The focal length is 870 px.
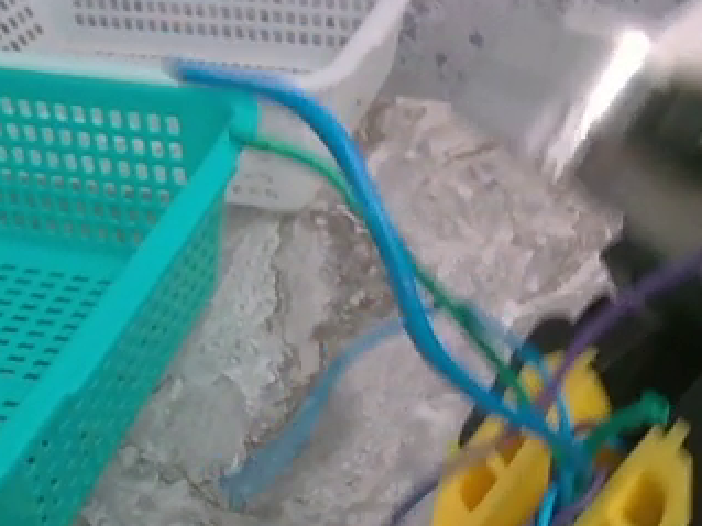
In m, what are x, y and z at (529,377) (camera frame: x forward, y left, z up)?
(0.182, -0.038, -0.025)

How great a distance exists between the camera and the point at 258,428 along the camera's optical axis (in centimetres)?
40.7

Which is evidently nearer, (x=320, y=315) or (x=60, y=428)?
(x=60, y=428)

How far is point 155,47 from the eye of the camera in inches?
27.97

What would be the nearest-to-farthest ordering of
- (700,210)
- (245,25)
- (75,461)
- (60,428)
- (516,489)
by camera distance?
(700,210), (516,489), (60,428), (75,461), (245,25)

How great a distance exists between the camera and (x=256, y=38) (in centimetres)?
68.8

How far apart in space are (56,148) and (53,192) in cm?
2.8

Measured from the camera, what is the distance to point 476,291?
0.47 meters

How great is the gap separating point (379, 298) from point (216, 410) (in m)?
0.11

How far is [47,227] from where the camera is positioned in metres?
0.51

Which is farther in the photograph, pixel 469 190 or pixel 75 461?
pixel 469 190

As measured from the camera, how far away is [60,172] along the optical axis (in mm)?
488

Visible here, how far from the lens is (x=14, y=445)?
27.6 centimetres

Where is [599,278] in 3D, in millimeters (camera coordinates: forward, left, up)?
(465, -137, -8)

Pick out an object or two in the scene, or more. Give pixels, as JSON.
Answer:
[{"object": "cables", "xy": [377, 221]}]

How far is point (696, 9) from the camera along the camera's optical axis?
0.12 metres

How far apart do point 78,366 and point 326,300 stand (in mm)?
187

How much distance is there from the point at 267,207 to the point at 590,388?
37.9cm
